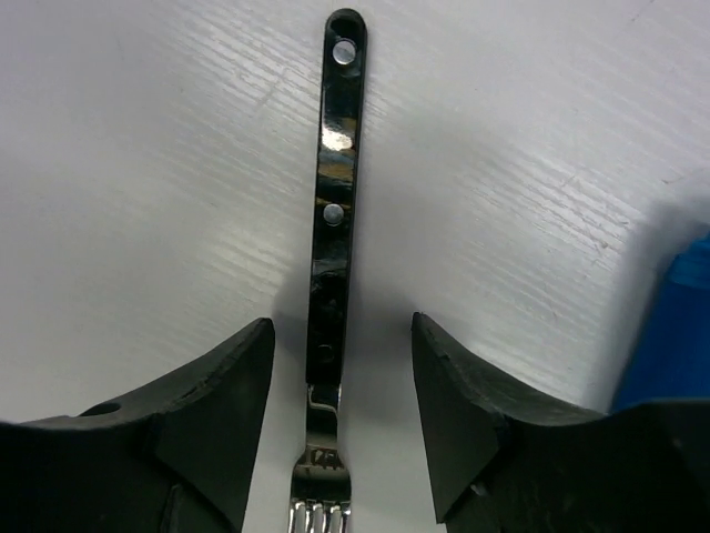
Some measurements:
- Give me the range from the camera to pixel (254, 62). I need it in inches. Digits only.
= 5.3
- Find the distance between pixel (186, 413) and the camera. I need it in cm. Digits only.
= 7.2
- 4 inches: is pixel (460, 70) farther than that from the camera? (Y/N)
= Y
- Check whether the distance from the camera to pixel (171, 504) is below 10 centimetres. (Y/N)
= Y
